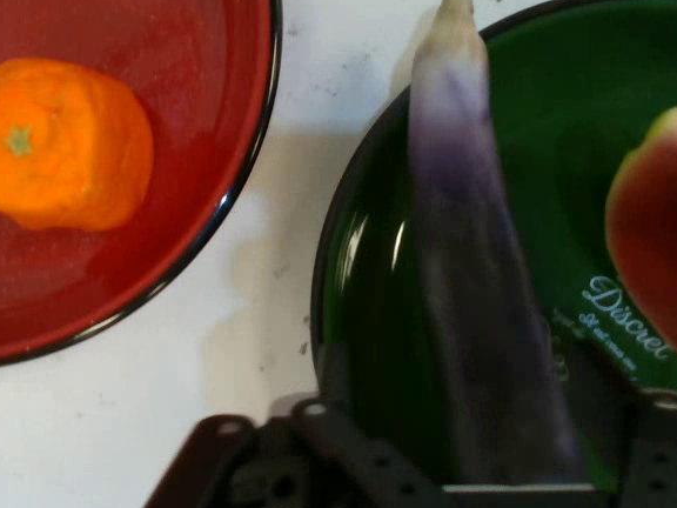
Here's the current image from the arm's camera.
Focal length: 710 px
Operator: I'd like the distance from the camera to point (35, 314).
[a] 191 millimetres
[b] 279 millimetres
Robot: b
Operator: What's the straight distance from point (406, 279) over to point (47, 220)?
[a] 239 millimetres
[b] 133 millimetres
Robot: b
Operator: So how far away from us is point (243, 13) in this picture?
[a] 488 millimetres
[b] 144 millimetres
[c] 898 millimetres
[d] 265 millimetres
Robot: d
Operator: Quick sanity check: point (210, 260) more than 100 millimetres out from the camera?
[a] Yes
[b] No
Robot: a
